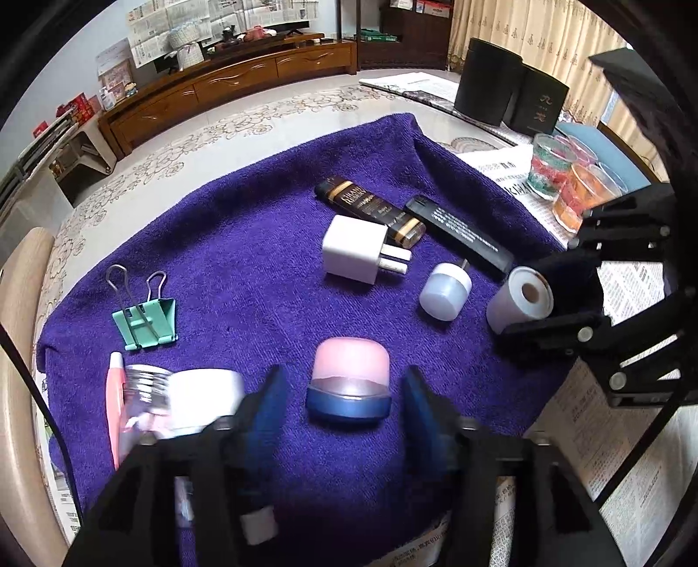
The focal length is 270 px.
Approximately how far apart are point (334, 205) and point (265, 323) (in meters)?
0.092

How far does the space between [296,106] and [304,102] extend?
0.017 meters

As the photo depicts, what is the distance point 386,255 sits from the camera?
0.439ft

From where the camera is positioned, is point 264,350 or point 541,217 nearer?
point 264,350

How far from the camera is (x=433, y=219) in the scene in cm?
15.6

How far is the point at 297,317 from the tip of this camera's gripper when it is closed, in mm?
38

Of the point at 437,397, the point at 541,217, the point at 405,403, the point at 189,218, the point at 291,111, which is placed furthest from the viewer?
the point at 291,111

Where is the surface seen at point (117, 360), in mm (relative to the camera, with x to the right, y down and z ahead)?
(-141, 35, 119)

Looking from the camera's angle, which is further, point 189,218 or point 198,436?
point 189,218

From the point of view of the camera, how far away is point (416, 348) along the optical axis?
0.131 meters

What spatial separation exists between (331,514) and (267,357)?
3.29 inches

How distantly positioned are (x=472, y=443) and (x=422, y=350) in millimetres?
68

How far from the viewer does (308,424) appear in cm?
11.5

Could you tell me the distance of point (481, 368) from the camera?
4.91 inches

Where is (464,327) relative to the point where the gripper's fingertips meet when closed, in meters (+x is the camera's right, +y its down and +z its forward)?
(0.065, -0.022, 0.005)

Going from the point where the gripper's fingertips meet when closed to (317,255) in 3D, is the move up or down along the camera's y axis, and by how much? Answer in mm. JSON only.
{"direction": "up", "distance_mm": 63}

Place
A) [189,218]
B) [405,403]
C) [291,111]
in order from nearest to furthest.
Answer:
[405,403] → [189,218] → [291,111]

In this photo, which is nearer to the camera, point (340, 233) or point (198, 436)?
point (198, 436)

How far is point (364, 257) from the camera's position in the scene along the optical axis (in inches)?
4.97

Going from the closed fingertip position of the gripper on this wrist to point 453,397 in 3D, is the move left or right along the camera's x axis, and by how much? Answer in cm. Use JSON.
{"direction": "right", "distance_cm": 5.4}

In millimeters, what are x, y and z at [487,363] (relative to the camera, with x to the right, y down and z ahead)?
(75, 32, 126)

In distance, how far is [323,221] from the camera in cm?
17.0

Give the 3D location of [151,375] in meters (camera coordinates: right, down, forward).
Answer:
(-0.089, 0.033, 0.097)

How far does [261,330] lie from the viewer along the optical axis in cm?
13.5

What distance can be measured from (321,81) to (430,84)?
158.5 centimetres

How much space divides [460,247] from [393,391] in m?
0.096

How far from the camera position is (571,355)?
0.096m
